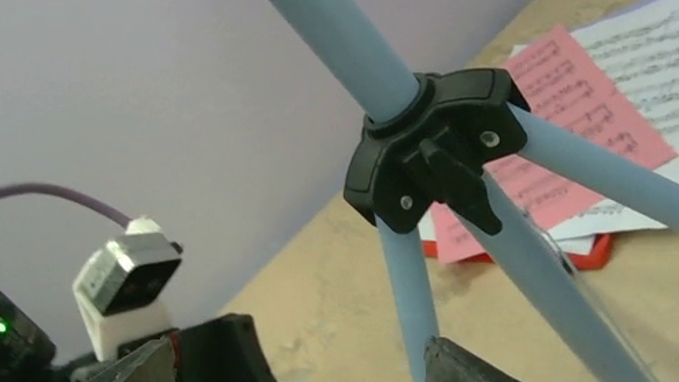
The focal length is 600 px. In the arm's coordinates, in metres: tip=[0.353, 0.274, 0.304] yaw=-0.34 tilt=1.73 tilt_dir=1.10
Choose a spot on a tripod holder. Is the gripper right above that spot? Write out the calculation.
Tripod holder: pixel (448, 122)
Spot straight below the gripper: below the picture
Error right in the picture: about 0.057 m
Error up in the picture: about 0.060 m
Picture right, in the arm's axes = (cos(yaw), sin(yaw)) = (cos(-0.34), sin(-0.34)) = (0.943, -0.333)
Picture up, in the arm's axes = (-sin(yaw), cos(yaw)) = (0.333, 0.943)
Move = error right * picture right + error up * picture up = 0.057 * (0.943, -0.333) + 0.060 * (0.333, 0.943) = (0.074, 0.038) m
New position = tip + move = (0.353, 0.274) + (0.074, 0.038) = (0.427, 0.312) m
Distance to move = sqrt(0.074^2 + 0.038^2) = 0.083 m
Lined up (within 0.02 m)? 0.083 >= 0.02, so no
